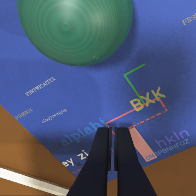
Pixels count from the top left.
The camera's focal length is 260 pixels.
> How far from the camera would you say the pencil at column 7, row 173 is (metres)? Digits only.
0.182
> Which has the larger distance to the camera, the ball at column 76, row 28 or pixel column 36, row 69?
pixel column 36, row 69
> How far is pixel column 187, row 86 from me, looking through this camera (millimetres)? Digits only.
128
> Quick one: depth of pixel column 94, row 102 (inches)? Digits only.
5.5
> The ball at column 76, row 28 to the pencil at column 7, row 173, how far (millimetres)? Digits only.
138
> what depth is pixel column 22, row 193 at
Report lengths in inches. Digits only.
7.9
